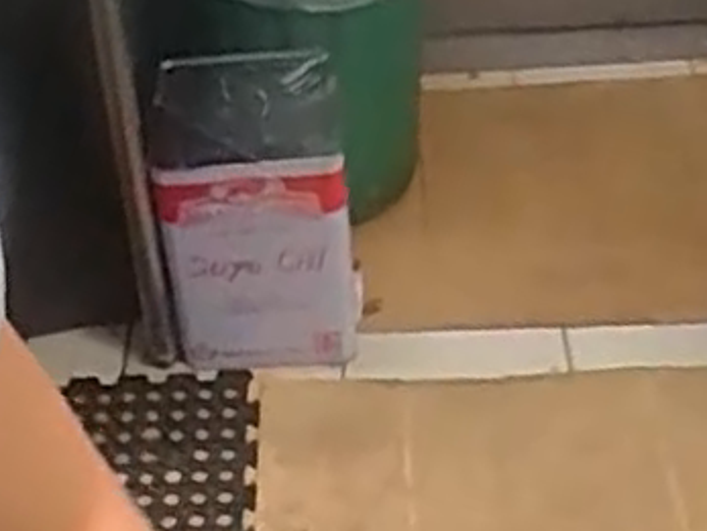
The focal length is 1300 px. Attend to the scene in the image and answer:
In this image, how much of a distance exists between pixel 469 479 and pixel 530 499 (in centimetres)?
7.9

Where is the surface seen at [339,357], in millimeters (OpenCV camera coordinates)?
(-20, 118, 1700)

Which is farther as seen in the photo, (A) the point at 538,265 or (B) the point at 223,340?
(A) the point at 538,265

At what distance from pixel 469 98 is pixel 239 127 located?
63.9cm

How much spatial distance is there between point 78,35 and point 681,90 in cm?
100.4

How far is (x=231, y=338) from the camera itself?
5.531 feet

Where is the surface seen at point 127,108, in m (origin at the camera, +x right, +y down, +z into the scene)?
(-0.265, -0.184, 1.506)

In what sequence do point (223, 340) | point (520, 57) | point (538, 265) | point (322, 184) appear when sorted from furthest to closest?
point (520, 57) > point (538, 265) > point (223, 340) > point (322, 184)

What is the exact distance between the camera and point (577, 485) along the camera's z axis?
1.51 metres

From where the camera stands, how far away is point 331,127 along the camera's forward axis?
1635mm

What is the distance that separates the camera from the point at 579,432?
61.75 inches

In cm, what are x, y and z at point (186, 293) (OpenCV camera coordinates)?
(-21.3, 3.6, 164.5)

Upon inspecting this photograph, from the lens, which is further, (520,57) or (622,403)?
(520,57)

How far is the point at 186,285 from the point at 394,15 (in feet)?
1.40

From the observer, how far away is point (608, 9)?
2282 millimetres

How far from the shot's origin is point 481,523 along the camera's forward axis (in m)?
1.49

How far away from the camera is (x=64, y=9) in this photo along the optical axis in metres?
1.46

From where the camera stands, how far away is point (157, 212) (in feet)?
5.13

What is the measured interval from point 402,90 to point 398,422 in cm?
42.4

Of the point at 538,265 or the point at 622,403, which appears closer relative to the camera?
the point at 622,403

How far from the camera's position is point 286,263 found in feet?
5.20

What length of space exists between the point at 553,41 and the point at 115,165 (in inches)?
40.84

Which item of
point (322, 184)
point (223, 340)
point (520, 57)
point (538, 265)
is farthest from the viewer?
point (520, 57)
